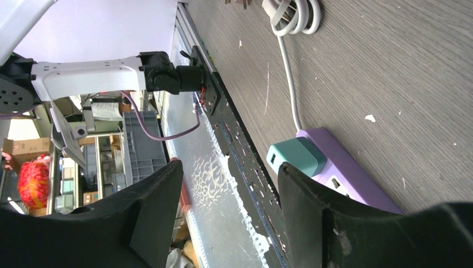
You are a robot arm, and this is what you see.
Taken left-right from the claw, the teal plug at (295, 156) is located 0.064 m right.
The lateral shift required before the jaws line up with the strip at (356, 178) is 0.121 m right.
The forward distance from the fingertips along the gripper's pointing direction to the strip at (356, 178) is 0.034 m.
